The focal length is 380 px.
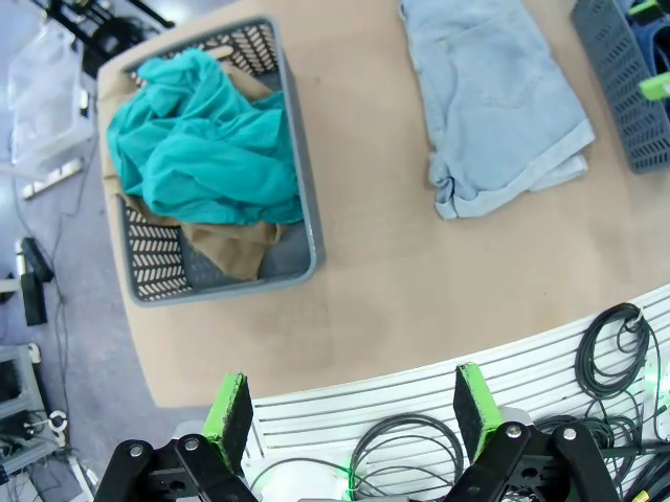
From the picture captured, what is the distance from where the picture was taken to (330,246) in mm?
491

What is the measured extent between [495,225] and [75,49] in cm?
220.2

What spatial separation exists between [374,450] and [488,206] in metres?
0.470

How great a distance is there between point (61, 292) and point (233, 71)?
177.2 cm

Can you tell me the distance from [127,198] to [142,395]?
145.2 centimetres

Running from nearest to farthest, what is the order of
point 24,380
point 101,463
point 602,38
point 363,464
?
point 602,38
point 363,464
point 24,380
point 101,463

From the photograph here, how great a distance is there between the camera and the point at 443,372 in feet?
2.000

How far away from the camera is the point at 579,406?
1.891 ft

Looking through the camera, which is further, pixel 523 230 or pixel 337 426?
pixel 337 426

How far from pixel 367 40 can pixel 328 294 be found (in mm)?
357

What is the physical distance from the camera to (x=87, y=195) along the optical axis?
1.547 m

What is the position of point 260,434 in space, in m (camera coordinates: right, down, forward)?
(-0.140, 0.346, 0.658)

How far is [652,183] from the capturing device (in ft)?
1.392

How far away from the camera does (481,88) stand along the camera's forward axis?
0.442 meters

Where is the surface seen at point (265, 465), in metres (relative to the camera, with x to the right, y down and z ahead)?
(-0.133, 0.414, 0.650)

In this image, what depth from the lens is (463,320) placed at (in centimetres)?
46.8

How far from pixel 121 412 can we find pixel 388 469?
1467 mm

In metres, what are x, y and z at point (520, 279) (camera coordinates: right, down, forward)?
(0.244, 0.036, 0.457)

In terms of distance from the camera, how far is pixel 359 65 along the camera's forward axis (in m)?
0.481

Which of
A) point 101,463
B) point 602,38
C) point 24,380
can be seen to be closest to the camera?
point 602,38

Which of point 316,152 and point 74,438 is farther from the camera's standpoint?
point 74,438

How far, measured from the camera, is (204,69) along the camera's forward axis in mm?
340
